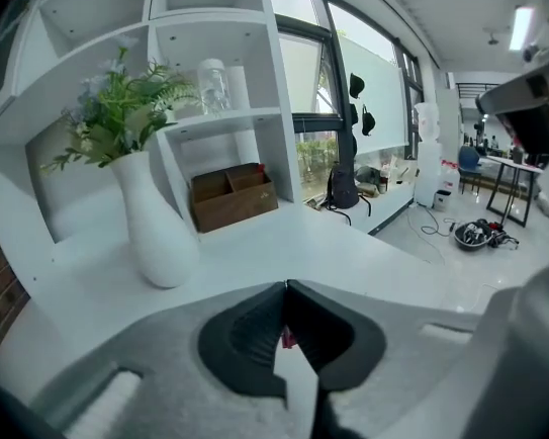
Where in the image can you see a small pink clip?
[287, 338]

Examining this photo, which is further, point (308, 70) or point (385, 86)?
point (385, 86)

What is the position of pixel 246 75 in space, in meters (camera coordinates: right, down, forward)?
(-0.103, -0.474, 0.379)

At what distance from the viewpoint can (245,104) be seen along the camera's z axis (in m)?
0.498

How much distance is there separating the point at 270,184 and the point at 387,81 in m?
2.403

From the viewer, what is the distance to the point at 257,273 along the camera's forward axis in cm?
22.1

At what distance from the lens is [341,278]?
0.183 metres

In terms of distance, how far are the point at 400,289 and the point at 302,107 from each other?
1354mm

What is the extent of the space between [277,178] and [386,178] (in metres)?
1.369

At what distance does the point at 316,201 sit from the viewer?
1.181 meters

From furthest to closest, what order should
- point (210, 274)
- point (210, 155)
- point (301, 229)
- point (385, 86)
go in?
point (385, 86)
point (210, 155)
point (301, 229)
point (210, 274)

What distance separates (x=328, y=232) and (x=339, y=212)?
2.972 feet

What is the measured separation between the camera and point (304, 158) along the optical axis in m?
1.229

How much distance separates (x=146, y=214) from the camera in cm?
17.5

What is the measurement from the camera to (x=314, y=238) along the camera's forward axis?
27.1 cm

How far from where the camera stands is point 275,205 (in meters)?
0.384

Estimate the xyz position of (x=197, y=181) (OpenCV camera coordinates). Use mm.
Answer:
(-210, -100, 386)
